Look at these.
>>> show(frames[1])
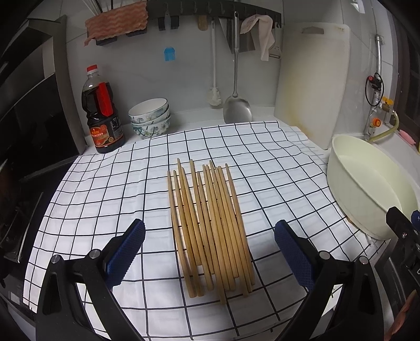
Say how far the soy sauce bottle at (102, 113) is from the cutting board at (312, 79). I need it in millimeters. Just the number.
598
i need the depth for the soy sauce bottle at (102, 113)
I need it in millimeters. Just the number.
332
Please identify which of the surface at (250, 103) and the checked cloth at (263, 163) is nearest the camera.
checked cloth at (263, 163)
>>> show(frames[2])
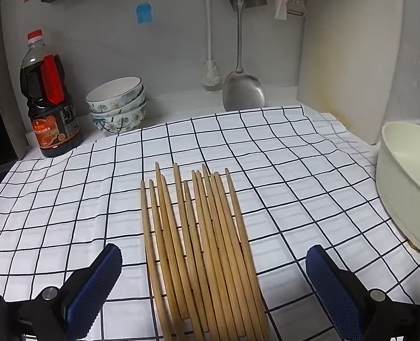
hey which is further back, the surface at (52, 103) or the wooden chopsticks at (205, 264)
surface at (52, 103)
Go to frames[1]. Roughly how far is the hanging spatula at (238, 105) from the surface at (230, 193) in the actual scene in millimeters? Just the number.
293
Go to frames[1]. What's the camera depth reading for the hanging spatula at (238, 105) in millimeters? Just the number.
436
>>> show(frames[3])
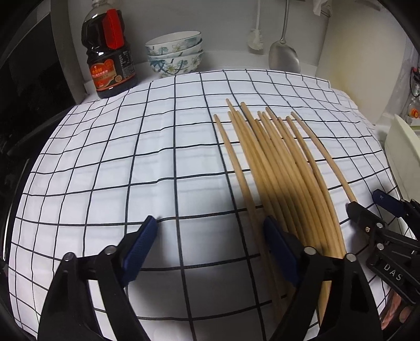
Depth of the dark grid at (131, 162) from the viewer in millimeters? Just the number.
154
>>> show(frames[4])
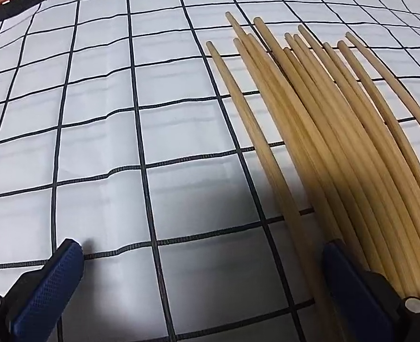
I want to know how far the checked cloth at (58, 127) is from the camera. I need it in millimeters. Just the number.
149
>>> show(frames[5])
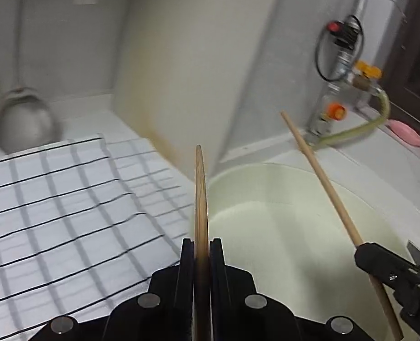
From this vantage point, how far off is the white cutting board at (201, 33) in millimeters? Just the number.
332
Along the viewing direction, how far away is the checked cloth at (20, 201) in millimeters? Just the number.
285
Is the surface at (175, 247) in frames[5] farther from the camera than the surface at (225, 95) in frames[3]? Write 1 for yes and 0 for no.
1
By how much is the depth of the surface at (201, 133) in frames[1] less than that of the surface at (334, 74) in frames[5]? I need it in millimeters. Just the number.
85
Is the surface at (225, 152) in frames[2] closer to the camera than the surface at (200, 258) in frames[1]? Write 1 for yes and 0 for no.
0
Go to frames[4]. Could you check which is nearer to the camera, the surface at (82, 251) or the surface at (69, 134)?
surface at (82, 251)
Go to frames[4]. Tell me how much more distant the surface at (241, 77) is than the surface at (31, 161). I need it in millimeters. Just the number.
36
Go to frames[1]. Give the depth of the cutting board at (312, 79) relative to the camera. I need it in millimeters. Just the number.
340
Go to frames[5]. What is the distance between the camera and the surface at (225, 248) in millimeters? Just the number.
297
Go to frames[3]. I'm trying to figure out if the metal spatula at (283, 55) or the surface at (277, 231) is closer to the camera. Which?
surface at (277, 231)
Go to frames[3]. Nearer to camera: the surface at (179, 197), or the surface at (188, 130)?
surface at (179, 197)
